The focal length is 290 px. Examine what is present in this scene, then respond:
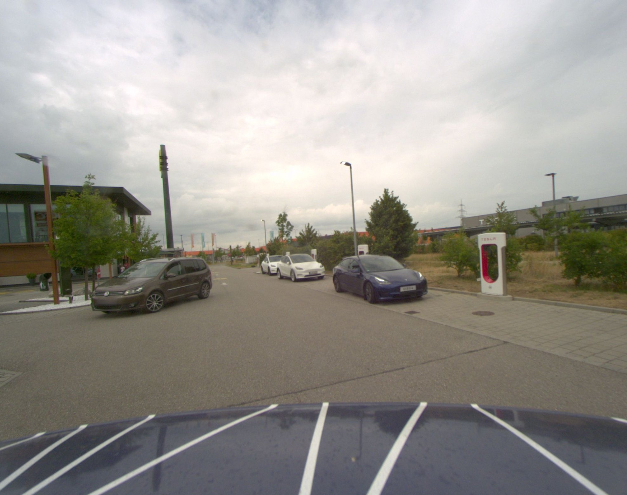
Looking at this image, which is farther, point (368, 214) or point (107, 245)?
point (368, 214)

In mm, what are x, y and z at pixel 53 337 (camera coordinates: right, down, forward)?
(-6201, 2167, 7174)

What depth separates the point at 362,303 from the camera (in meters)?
9.26

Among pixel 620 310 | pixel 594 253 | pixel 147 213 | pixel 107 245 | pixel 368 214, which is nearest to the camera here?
pixel 620 310

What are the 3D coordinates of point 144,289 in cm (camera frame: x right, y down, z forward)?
(-491, 122, 867)

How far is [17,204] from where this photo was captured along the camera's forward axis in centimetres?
2884

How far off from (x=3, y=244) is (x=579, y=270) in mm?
41511

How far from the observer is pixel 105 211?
13.0 metres

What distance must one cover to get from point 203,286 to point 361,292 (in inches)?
249

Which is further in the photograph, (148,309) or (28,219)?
(28,219)

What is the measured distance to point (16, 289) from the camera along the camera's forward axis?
27423 mm

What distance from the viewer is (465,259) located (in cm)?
1070

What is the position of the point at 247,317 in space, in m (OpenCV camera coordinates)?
(-1.81, 1.96, 8.06)

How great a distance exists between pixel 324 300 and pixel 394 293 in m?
2.98

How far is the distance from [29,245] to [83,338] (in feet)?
101

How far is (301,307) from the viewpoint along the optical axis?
926 centimetres

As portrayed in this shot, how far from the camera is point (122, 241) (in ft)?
48.0

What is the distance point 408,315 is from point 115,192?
106ft

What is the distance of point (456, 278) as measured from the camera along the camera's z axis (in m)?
11.7

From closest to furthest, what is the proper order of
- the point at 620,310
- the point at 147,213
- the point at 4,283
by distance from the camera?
the point at 620,310 → the point at 4,283 → the point at 147,213

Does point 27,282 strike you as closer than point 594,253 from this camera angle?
No

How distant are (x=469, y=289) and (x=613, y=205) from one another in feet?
217

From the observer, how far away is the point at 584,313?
5798mm
